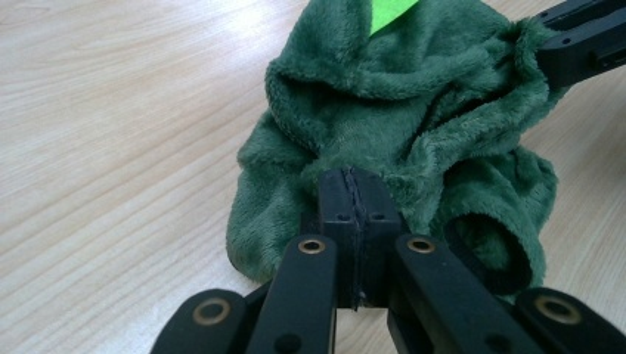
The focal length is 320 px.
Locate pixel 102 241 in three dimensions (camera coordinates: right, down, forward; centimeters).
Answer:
(-10.1, 3.2, 15.4)

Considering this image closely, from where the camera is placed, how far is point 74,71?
0.20 metres

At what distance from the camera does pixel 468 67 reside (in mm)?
134

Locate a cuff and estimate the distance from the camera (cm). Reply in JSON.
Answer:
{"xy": [490, 250], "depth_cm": 13.6}

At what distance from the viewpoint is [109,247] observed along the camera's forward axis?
153 millimetres

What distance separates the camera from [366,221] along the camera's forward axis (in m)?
0.08

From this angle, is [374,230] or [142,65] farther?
[142,65]

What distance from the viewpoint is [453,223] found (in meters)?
0.14

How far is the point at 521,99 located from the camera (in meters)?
0.13

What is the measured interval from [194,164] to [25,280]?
9.0 cm

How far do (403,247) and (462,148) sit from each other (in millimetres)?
58

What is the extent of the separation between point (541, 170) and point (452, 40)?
7.7 centimetres

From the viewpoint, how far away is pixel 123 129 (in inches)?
7.30

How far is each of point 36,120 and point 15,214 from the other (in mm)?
59

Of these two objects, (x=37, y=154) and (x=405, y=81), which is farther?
(x=37, y=154)

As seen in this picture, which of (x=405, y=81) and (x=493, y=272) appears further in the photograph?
(x=493, y=272)

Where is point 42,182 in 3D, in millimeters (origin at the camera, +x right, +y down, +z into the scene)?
(-141, 3, 165)

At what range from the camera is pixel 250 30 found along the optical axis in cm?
23.6
